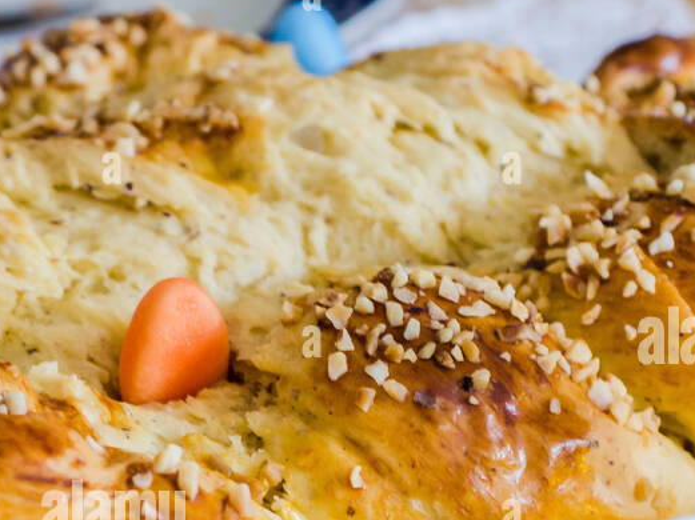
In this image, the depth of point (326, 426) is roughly 0.59 m.
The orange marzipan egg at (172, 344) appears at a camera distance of 0.60 m.
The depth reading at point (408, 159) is 0.66 m.
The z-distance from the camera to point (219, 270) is 0.63 m.
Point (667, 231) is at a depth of 0.63 m.
